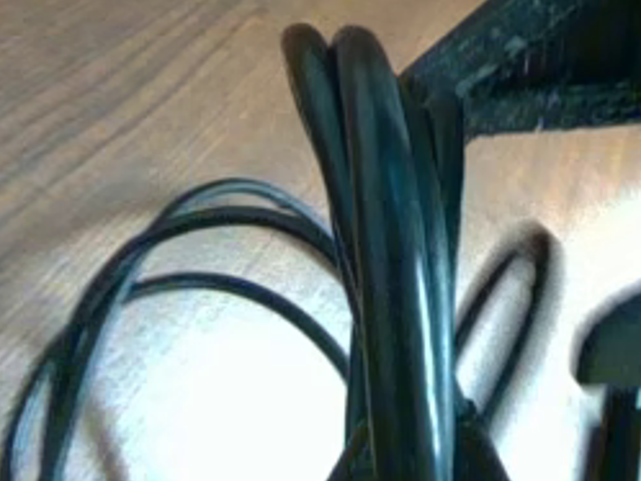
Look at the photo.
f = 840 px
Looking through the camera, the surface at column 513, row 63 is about 6.1 in away.
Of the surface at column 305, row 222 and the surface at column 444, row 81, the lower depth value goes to the surface at column 444, row 81.
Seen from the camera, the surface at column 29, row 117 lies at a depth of 11.9 in.
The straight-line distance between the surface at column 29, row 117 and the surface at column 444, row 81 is 7.5 in.
